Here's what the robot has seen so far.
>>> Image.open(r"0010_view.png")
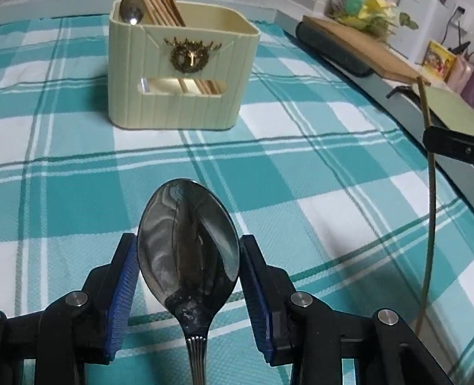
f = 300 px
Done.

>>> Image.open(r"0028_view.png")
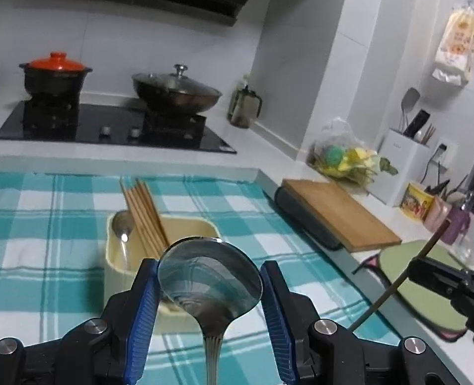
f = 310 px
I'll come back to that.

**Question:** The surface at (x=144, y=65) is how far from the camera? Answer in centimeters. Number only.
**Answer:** 117.9

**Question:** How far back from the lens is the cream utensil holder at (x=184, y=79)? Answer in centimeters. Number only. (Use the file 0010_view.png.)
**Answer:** 29.7

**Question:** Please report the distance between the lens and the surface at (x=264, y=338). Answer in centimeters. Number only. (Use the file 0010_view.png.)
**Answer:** 7.2

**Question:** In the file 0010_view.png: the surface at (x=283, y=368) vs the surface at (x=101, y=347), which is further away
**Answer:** surface at (x=283, y=368)

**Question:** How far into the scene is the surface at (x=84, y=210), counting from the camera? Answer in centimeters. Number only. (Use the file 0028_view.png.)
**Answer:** 59.3

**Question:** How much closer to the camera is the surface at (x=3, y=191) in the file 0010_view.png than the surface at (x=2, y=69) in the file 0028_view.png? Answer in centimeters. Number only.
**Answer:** 67.0

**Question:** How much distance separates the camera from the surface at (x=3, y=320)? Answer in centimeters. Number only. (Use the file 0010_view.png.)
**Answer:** 5.6

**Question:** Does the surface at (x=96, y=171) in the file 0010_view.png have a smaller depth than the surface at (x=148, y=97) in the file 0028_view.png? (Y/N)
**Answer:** Y

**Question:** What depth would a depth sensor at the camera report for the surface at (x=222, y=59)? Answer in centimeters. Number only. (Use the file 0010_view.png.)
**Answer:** 28.6

